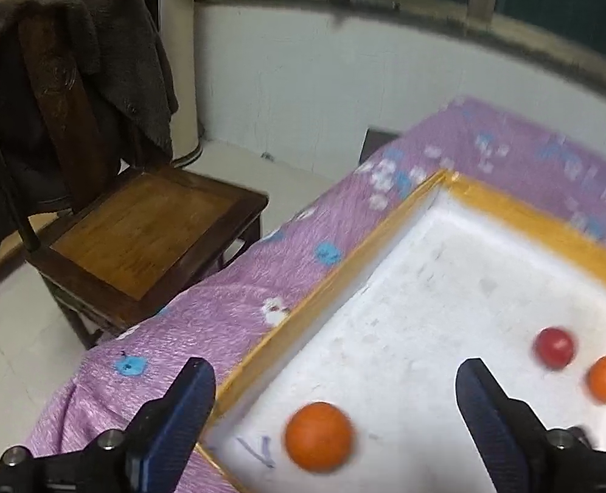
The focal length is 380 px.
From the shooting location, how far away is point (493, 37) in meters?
1.010

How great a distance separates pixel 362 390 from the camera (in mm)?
200

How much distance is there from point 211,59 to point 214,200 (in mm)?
1280

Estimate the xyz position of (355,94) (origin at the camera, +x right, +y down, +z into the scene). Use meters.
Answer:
(0.201, -0.616, 1.428)

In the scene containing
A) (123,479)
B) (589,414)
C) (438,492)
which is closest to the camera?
(123,479)

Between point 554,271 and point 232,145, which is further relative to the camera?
point 232,145

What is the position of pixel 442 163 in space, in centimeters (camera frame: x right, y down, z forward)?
(16.2, -10.0, 41.4)

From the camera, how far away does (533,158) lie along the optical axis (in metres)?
0.464

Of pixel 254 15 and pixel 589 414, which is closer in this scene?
pixel 589 414

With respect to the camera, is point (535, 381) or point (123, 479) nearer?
point (123, 479)

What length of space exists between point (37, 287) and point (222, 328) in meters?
1.319

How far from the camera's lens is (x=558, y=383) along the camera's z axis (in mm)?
200

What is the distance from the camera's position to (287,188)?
5.604 feet

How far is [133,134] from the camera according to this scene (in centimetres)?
81.4

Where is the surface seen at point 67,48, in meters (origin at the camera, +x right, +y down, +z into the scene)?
(-0.473, -0.391, 0.559)

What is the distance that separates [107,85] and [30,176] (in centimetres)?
25.5

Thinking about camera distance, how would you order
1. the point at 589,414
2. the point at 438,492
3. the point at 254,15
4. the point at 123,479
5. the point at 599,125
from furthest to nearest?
the point at 254,15 > the point at 599,125 > the point at 589,414 > the point at 438,492 > the point at 123,479

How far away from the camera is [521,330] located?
23.6 cm

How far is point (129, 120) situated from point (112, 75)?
12.5 cm

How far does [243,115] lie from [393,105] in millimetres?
791

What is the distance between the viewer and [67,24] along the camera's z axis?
0.520 m

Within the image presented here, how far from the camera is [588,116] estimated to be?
947 millimetres

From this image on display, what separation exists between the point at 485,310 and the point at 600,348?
111mm
